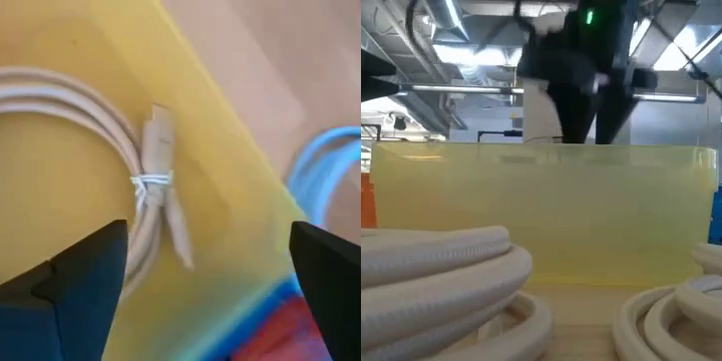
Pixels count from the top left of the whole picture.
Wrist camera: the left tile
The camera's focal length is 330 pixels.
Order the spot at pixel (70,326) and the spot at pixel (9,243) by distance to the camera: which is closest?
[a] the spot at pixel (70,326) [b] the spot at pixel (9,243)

a

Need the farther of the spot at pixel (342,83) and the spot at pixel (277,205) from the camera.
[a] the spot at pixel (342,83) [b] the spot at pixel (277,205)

a

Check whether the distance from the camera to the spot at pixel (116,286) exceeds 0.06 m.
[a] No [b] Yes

b

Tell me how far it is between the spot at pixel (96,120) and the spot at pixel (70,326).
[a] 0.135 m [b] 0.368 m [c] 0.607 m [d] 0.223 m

a

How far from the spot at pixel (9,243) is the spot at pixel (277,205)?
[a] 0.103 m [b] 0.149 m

b

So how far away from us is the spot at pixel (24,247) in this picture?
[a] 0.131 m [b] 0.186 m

b

